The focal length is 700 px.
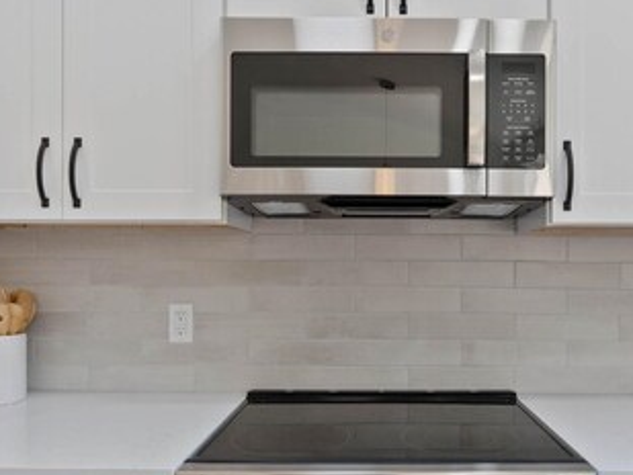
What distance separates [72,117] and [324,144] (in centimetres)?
59

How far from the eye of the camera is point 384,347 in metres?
1.93

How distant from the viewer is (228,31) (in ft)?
5.27

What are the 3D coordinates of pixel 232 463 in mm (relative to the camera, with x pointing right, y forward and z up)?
(-151, 1282, -414)

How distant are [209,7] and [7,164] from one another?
1.94ft

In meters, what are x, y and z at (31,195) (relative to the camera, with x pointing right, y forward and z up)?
(-0.65, 1.69, 0.09)

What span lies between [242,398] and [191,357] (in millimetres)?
188

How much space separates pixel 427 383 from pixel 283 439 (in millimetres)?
571

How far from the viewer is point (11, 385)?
6.06 ft

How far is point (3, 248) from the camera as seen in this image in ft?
6.67

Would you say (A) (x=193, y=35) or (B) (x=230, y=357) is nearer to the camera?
(A) (x=193, y=35)

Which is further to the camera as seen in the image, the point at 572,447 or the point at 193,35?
the point at 193,35

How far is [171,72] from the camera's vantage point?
1654 millimetres

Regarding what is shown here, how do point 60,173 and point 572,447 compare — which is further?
point 60,173

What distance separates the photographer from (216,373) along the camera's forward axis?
197 cm

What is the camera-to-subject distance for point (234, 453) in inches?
53.5

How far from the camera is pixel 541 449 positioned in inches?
52.3

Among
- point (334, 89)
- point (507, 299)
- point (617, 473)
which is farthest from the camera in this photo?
point (507, 299)

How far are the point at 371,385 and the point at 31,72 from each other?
3.75ft

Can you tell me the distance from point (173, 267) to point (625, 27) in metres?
1.30

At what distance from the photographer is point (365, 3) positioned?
1625 mm

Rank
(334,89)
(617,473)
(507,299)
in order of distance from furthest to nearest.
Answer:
(507,299) → (334,89) → (617,473)

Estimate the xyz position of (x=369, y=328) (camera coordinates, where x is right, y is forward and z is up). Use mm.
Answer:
(150, 1937, -254)
